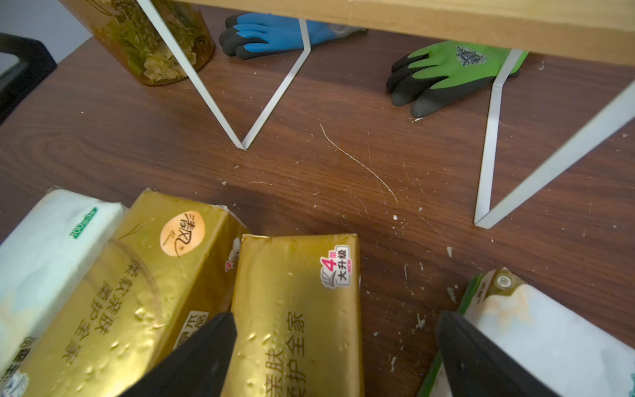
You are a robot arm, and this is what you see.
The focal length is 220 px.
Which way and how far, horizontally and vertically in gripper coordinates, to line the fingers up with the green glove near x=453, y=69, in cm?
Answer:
right by 16.1 centimeters, up by 10.0 centimeters
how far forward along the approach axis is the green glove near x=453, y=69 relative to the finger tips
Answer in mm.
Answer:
271 millimeters
